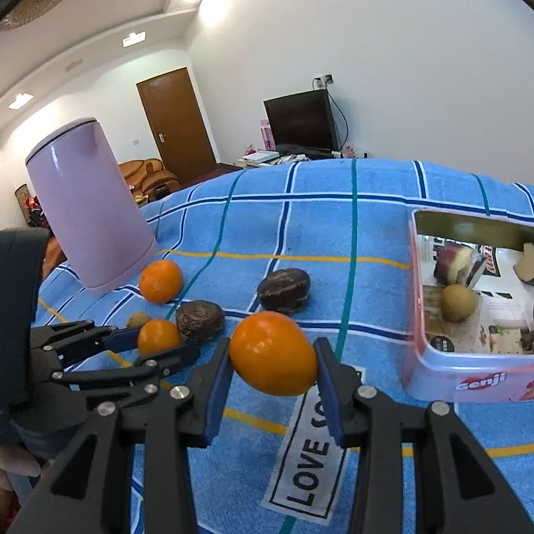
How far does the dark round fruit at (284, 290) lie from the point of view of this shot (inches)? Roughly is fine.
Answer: 7 inches.
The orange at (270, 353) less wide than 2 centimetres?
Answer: No.
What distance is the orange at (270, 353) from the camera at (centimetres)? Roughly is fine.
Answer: 10 centimetres.
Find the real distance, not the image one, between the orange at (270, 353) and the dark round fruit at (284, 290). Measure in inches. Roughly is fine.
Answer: 3 inches.
